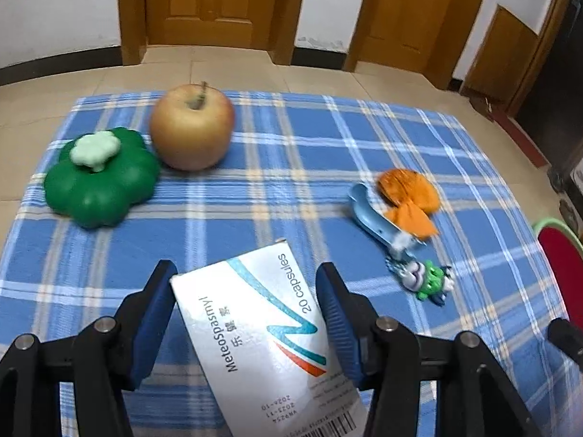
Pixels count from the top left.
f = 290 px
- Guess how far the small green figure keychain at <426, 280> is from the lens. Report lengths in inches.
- About 6.8 inches from the camera.
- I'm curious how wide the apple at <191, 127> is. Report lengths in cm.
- I'd estimate 6.4 centimeters.
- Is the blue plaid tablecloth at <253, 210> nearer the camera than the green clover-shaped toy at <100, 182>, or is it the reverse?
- It looks like the green clover-shaped toy is nearer.
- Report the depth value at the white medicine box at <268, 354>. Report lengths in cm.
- Around 9.0 centimeters.
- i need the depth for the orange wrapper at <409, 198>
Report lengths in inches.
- The depth is 8.8 inches.
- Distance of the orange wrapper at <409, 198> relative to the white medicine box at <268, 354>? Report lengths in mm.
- My estimate is 192 millimeters.
